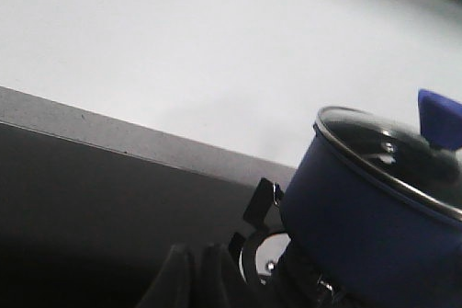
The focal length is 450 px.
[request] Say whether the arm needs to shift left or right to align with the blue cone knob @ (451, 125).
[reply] For the blue cone knob @ (451, 125), it's right.
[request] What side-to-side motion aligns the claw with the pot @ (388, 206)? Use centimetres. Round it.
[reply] 12 centimetres right, approximately.
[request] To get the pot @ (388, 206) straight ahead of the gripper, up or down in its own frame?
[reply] Shift down.
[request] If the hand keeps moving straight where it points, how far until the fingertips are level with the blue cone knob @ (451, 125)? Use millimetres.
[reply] Estimated 185 millimetres.
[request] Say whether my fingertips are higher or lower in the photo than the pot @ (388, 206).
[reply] In the photo, the fingertips appear lower than the pot @ (388, 206).
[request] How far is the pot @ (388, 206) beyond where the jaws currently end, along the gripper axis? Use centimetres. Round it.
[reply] Approximately 15 centimetres.
